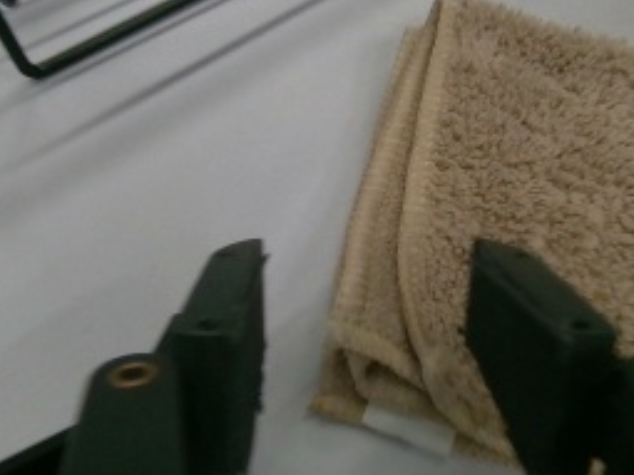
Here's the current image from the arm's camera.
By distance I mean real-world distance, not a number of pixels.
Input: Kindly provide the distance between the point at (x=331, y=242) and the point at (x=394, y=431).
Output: 51 mm.
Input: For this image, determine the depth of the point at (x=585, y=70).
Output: 175 mm.
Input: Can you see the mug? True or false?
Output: False.
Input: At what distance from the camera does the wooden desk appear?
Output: Not in the image.
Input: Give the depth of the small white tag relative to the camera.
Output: 122 mm.
